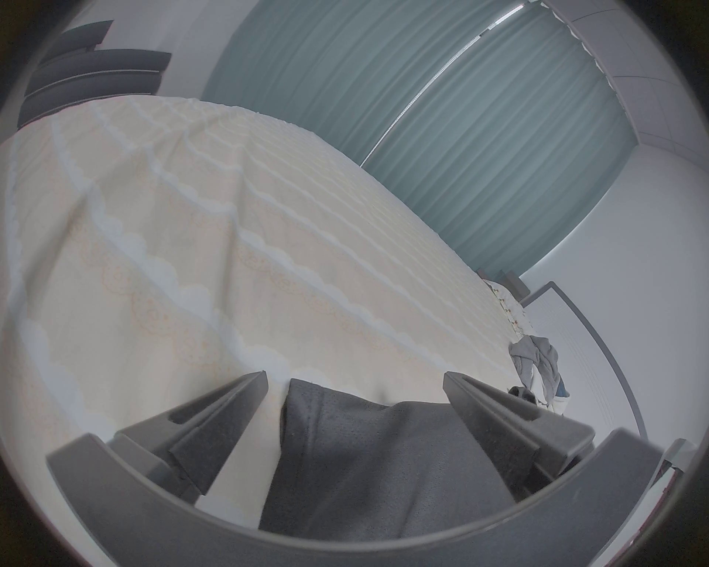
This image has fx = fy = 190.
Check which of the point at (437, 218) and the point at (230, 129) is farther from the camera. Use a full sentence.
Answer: Looking at the point at (437, 218) and the point at (230, 129), the one further back is the point at (437, 218).
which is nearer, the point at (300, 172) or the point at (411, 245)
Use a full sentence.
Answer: Of the point at (411, 245) and the point at (300, 172), the one nearer the lens is the point at (300, 172).
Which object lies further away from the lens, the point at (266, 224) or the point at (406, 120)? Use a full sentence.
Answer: Comparing how far the point at (266, 224) and the point at (406, 120) are from the camera, the farther is the point at (406, 120).
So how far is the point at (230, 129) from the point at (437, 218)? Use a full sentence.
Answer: distance from the point at (230, 129) to the point at (437, 218) is roughly 56.7 inches
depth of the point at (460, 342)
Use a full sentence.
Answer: The estimated depth of the point at (460, 342) from the camera is 10.7 inches.
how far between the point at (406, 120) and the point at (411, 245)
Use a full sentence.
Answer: The vector from the point at (406, 120) to the point at (411, 245) has a length of 47.7 inches.
